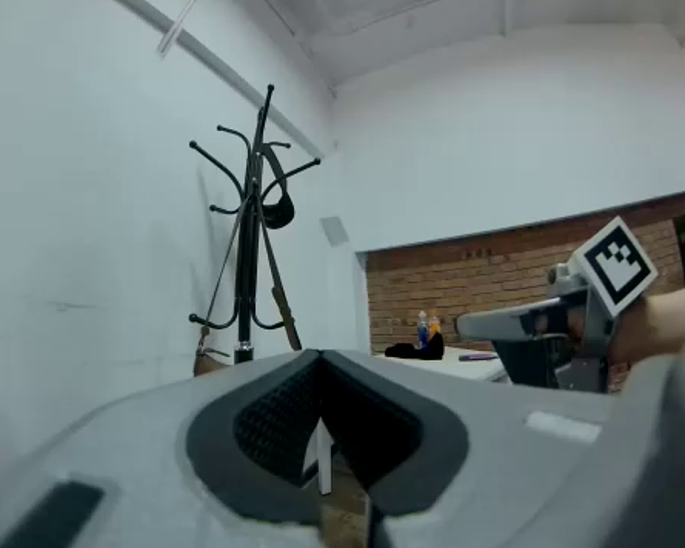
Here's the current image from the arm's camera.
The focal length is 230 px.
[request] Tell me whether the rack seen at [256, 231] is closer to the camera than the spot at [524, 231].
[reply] yes
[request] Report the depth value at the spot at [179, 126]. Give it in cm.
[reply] approx. 62.3 cm
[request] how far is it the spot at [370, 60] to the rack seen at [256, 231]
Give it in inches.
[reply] approx. 83.6 in
